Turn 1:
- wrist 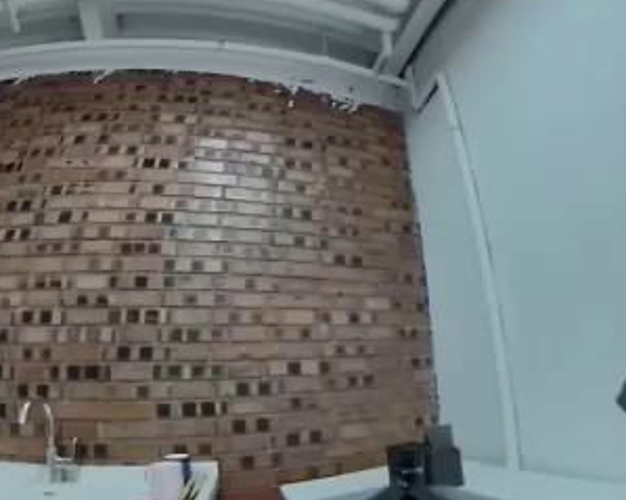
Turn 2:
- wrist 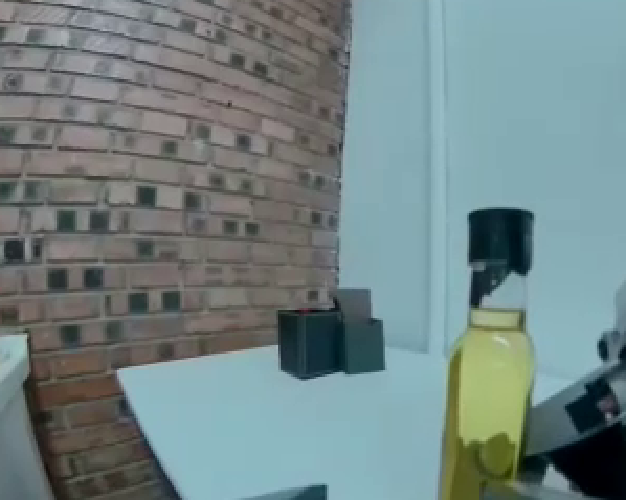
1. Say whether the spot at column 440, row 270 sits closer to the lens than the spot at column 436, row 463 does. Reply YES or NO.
NO
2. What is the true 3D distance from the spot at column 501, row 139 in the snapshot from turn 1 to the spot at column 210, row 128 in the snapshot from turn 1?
110.9 cm
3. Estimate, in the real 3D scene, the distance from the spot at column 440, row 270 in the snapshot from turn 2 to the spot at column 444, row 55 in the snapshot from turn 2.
58.8 cm
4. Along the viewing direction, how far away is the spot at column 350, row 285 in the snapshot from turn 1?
119.5 cm
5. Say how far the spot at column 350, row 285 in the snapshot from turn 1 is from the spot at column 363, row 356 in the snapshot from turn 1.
27.6 cm
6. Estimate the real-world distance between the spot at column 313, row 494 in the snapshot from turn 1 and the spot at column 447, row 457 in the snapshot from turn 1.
37.7 cm
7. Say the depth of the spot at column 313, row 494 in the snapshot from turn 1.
67.9 cm
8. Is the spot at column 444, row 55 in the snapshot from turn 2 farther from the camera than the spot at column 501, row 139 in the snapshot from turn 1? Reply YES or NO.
NO
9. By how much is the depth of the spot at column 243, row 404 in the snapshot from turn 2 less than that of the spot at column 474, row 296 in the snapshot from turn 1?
55.6 cm
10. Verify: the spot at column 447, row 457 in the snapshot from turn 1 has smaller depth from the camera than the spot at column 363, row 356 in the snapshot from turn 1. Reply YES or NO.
YES
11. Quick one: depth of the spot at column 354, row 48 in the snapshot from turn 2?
109.1 cm
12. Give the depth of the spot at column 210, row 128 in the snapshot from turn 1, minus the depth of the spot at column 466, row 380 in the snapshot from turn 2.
123.2 cm
